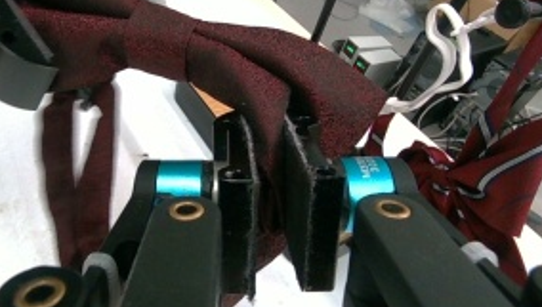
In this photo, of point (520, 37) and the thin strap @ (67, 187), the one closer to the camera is the thin strap @ (67, 187).
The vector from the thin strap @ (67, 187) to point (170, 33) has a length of 6.6 cm.
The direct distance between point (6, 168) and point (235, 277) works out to 24.1 cm.
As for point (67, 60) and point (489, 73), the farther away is point (489, 73).
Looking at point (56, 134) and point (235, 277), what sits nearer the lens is point (235, 277).
